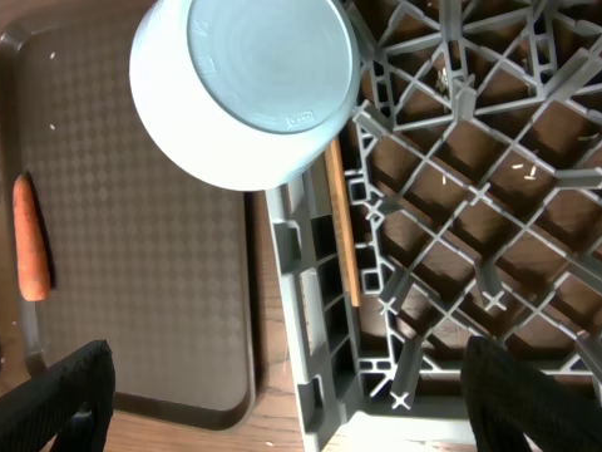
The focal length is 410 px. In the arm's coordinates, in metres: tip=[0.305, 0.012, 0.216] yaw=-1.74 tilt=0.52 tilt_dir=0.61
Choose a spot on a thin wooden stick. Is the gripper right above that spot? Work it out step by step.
Thin wooden stick: at (340, 206)
Spot straight below the gripper: (402, 252)
Offset right in the image ≈ -0.041 m
Offset up in the image ≈ 0.034 m
Image right, in the arm's axes = (cos(yaw), sin(yaw)) = (cos(-1.74), sin(-1.74)) = (-0.168, -0.986)
Image up, in the arm's axes = (-sin(yaw), cos(yaw)) = (0.986, -0.168)
Move = offset right · image right + offset up · image up = -0.041 · (-0.168, -0.986) + 0.034 · (0.986, -0.168) = (0.040, 0.035) m
Goal = tip + move = (0.305, 0.012) + (0.040, 0.035) = (0.345, 0.047) m
Distance to move = √(0.040² + 0.035²) = 0.053 m
Lined up (within 0.02 m)? 0.053 ≥ 0.02, so no
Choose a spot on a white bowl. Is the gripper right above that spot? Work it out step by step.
White bowl: at (246, 63)
Spot straight below the gripper: (402, 252)
Offset right in the image ≈ -0.051 m
Offset up in the image ≈ 0.099 m
Image right, in the arm's axes = (cos(yaw), sin(yaw)) = (cos(-1.74), sin(-1.74)) = (-0.168, -0.986)
Image up, in the arm's axes = (-sin(yaw), cos(yaw)) = (0.986, -0.168)
Move = offset right · image right + offset up · image up = -0.051 · (-0.168, -0.986) + 0.099 · (0.986, -0.168) = (0.106, 0.034) m
Goal = tip + move = (0.305, 0.012) + (0.106, 0.034) = (0.411, 0.046) m
Distance to move = √(0.106² + 0.034²) = 0.111 m
Lined up (within 0.02 m)? 0.111 ≥ 0.02, so no
